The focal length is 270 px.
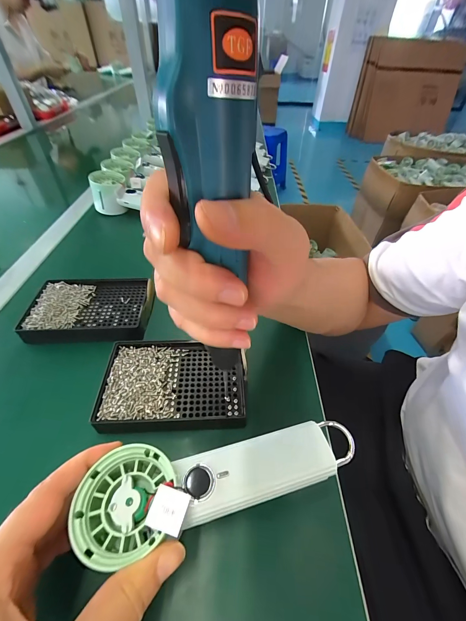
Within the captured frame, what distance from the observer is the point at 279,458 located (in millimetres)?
199

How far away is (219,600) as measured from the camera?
17.6 centimetres

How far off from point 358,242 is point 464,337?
124.6 centimetres

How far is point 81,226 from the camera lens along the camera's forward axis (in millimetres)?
528

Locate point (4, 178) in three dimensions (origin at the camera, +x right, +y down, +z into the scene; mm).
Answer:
(-919, -531, 1068)

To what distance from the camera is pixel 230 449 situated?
0.671ft

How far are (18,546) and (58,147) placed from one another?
2.44m

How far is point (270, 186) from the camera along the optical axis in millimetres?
677

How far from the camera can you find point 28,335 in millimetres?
298

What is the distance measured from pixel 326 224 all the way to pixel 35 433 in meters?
1.34

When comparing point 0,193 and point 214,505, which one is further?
point 0,193

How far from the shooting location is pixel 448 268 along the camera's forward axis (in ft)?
0.82

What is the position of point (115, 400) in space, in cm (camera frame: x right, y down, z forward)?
(-10.7, 8.3, 24.2)

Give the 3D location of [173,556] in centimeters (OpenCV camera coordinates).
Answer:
(-3.3, 13.7, 14.8)

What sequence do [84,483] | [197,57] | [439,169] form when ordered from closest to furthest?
[197,57] → [84,483] → [439,169]

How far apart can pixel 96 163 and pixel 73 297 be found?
2.46m

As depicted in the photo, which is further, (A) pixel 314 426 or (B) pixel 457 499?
(B) pixel 457 499

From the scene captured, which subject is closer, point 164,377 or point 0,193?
point 164,377

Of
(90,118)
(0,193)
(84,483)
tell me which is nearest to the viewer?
(84,483)

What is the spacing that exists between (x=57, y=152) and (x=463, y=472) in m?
2.52

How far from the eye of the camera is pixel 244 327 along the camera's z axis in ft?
0.51

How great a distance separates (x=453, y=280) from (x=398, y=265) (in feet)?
0.20

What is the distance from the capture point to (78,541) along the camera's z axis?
0.489 feet
